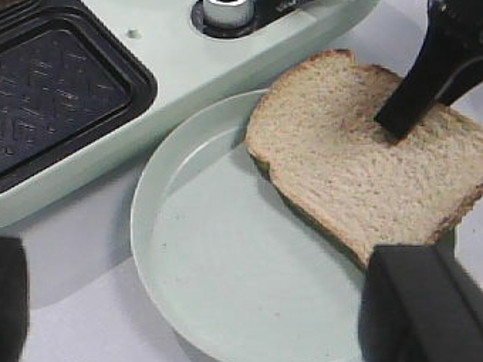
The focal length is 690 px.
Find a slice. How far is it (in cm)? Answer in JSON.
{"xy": [372, 190], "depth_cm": 40.5}
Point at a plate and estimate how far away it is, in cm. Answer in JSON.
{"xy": [252, 287], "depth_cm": 39.8}
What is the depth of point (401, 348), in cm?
9.3
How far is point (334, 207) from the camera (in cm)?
40.6
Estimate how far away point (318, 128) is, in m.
0.435
